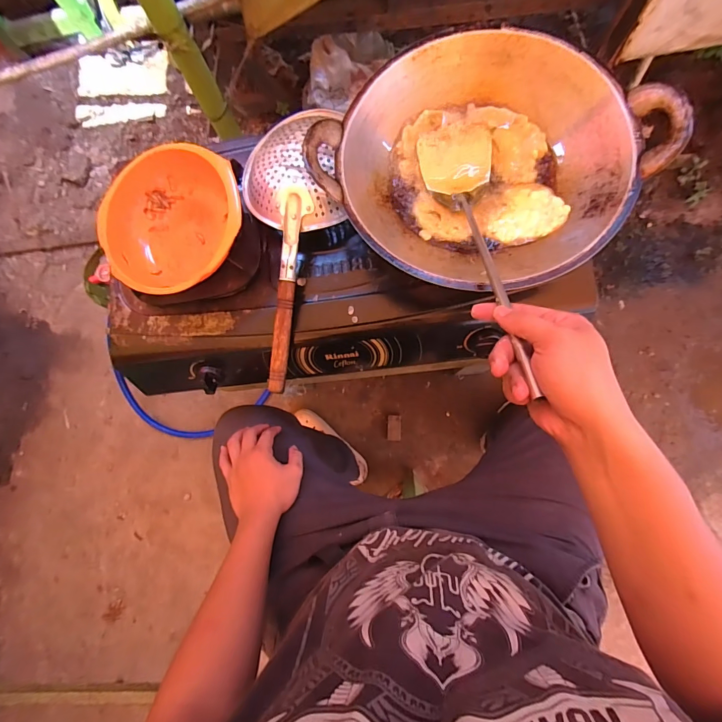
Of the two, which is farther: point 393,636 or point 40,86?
point 40,86

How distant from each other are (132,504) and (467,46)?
1.326 meters

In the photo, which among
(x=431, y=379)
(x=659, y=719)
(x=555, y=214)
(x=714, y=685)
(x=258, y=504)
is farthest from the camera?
(x=431, y=379)

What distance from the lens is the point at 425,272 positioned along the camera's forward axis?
418mm

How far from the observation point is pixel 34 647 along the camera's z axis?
104.7 cm

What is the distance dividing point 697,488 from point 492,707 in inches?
45.21

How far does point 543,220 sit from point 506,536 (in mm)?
388

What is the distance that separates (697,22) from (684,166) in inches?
15.82

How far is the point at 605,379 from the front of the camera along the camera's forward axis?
0.274m

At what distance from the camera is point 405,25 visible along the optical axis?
3.065ft

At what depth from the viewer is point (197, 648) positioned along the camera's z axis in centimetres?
35.4

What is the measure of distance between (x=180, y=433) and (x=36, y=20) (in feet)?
4.102

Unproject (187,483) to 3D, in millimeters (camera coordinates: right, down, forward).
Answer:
(-515, 364, 1128)

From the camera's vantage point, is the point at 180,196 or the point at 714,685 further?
the point at 180,196

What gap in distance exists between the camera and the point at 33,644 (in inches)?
41.42

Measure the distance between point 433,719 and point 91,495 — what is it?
4.166 ft

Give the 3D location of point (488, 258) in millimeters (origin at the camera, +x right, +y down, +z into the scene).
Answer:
(131, -105, 389)

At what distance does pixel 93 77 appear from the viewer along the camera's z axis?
1.190 metres

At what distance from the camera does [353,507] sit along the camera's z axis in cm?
53.1

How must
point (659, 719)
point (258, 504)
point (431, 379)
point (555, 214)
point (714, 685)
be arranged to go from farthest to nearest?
point (431, 379), point (258, 504), point (555, 214), point (714, 685), point (659, 719)

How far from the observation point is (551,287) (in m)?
0.489

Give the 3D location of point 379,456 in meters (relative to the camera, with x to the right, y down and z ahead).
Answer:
(0.055, 0.276, 1.096)

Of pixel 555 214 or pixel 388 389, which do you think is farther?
pixel 388 389
